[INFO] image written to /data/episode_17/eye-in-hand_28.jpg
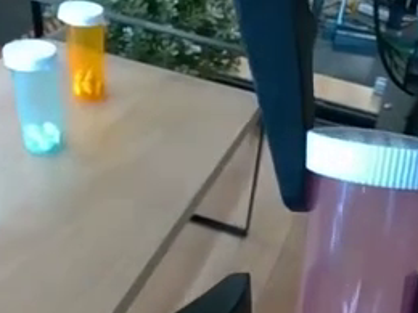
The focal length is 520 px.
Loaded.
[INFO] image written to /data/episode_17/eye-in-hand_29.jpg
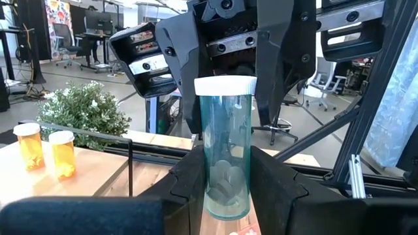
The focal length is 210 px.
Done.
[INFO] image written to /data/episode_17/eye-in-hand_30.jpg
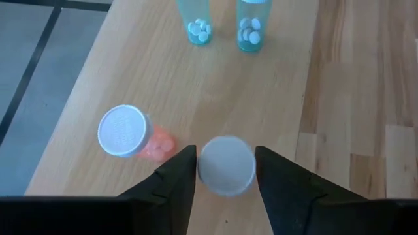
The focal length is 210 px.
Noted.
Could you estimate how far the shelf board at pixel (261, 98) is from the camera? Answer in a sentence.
I'd estimate 16.7 cm.
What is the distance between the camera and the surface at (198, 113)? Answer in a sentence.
Its depth is about 17.0 cm.
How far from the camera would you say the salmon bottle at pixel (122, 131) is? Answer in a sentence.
That's 10.7 cm.
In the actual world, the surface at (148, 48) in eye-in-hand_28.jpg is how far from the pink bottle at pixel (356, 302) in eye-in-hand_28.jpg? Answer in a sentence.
It comes to 44.0 cm.
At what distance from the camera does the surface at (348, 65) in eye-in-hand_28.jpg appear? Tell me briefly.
Estimated at 249.8 cm.
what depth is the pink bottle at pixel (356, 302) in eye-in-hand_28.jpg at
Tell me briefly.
9.2 cm or so.
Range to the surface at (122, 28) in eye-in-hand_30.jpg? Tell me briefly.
About 20.4 cm from the camera.
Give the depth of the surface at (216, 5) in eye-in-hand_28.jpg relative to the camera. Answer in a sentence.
The camera is 52.8 cm from the surface at (216, 5) in eye-in-hand_28.jpg.
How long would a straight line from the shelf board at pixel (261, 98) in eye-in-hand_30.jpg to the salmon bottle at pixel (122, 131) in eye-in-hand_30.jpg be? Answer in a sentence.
My estimate is 10.7 cm.
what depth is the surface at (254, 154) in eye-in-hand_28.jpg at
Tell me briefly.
62.8 cm, roughly.
